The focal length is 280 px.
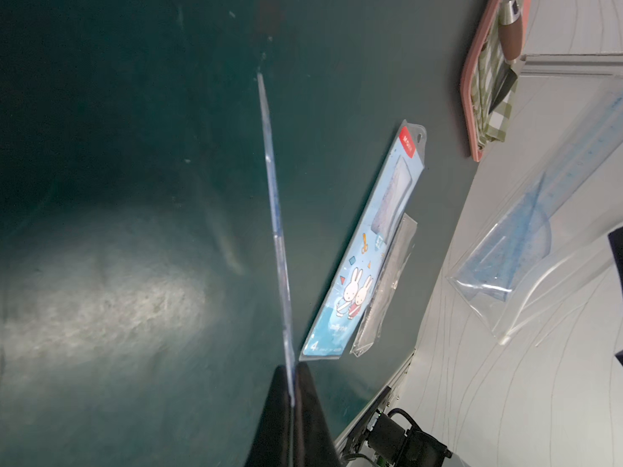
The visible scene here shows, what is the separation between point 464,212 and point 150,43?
80.9 centimetres

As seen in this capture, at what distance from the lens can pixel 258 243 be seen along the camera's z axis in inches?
6.25

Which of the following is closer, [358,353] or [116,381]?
[116,381]

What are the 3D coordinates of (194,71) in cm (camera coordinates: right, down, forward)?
(-4.3, -5.6, 10.0)

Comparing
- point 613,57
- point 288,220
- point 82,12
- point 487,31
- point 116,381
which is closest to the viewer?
point 82,12

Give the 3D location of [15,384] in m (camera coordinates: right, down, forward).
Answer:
(-0.097, 0.046, 0.086)

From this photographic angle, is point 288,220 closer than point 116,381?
No

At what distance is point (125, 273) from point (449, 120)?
399 millimetres

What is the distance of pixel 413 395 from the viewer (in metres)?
0.855

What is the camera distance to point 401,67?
22.9cm

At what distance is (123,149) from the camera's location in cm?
8.9

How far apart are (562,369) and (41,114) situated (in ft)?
3.015

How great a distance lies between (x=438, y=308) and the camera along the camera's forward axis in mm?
809

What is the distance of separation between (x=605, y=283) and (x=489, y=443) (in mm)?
437

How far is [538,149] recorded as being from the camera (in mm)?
694

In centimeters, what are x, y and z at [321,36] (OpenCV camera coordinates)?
(0.4, -9.7, 14.6)

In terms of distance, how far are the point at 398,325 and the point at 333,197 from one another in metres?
0.403

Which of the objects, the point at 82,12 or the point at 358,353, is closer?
the point at 82,12

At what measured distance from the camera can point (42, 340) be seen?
0.088 metres

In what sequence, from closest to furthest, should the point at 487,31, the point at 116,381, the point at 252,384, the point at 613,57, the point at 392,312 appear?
the point at 116,381 < the point at 252,384 < the point at 487,31 < the point at 392,312 < the point at 613,57

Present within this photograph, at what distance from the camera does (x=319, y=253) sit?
220 millimetres

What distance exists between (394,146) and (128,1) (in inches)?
8.78

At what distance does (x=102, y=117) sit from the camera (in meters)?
0.082
